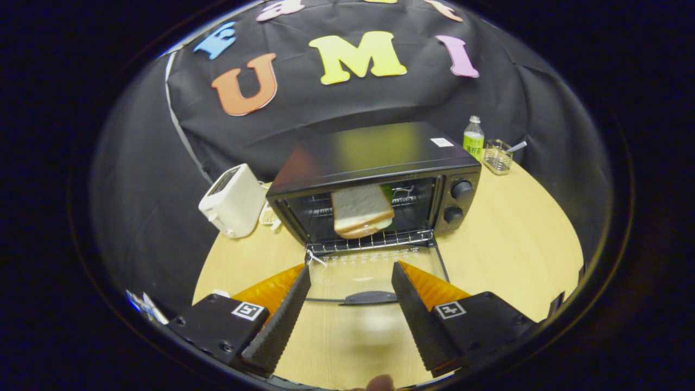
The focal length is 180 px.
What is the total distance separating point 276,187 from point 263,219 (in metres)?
0.29

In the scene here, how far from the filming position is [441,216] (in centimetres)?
27.5

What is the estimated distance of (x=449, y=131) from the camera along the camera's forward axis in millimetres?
657

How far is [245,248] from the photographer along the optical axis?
0.42 meters

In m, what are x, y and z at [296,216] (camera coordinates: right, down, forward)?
(-0.099, 0.038, 0.295)

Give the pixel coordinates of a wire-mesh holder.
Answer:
(498, 158)

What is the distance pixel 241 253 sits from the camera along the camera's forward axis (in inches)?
15.93

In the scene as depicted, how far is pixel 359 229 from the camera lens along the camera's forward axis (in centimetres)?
29.2

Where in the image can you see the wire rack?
(374, 240)

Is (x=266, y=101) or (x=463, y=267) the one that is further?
(x=266, y=101)

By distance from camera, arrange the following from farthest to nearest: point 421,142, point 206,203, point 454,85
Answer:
point 454,85, point 206,203, point 421,142

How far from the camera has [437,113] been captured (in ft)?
1.99

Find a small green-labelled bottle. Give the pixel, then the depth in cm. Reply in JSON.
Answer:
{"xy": [473, 138], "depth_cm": 37.9}

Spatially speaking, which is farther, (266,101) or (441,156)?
(266,101)

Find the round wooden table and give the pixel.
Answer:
(510,244)

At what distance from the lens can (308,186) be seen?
0.24 meters

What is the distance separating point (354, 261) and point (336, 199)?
6.00 inches

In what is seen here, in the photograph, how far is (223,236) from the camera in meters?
0.47

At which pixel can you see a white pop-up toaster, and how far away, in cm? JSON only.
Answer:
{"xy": [233, 199], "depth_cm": 39.7}

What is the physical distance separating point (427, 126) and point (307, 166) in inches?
11.39

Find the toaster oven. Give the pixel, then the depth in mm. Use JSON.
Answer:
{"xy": [374, 179], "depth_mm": 225}

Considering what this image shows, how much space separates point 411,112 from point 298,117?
1.489 feet

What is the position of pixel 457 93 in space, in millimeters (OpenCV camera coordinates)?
(473, -542, 527)
